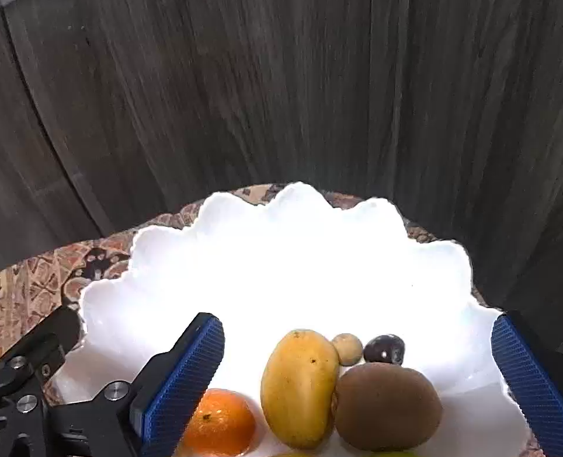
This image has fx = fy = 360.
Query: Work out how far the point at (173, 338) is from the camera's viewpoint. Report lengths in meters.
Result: Approx. 0.256 meters.
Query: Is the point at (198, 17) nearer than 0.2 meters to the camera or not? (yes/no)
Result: No.
